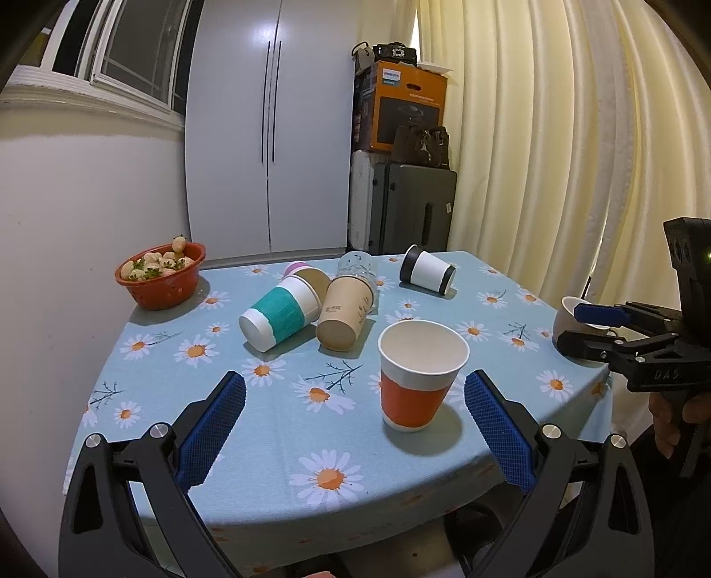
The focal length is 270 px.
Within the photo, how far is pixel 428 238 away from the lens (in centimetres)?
136.5

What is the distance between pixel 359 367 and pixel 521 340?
0.262 metres

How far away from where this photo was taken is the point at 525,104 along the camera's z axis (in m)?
0.753

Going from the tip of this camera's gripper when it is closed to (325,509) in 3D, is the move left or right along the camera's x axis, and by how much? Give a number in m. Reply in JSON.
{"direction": "left", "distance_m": 0.024}

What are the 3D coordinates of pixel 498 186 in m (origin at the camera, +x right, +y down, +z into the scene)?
(0.629, -0.494, 1.032)

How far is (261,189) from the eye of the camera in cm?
145.7

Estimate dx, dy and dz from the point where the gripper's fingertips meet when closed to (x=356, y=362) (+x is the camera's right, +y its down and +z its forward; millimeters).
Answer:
(0, 43, 195)

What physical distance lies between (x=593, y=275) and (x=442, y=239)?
2.708 ft

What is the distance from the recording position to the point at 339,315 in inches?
12.63

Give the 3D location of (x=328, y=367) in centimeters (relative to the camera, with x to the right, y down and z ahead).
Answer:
(-3.4, 8.1, 31.7)

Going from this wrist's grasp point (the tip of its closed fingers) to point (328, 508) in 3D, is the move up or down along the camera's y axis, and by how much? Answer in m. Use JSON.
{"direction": "down", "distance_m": 0.129}

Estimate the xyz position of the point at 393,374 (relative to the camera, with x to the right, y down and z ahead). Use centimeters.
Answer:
(2.8, 5.8, 20.4)

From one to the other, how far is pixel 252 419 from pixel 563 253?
1045 mm

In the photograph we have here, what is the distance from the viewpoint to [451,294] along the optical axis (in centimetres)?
49.8

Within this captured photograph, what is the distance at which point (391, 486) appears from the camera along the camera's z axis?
188 mm

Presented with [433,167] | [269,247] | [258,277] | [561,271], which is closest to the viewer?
[258,277]

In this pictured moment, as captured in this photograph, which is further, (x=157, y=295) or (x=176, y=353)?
(x=157, y=295)

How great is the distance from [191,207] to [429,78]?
5.101 ft

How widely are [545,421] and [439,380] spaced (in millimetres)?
189

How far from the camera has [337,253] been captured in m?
1.809

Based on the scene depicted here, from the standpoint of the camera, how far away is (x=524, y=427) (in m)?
0.069

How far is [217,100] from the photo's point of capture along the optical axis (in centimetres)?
110.1

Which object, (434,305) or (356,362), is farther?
(434,305)

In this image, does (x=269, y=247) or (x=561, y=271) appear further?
(x=269, y=247)

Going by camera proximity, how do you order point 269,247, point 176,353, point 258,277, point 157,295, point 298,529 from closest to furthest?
point 298,529
point 176,353
point 157,295
point 258,277
point 269,247

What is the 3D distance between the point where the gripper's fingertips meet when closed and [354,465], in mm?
133

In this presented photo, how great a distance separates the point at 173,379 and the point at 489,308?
0.500 metres
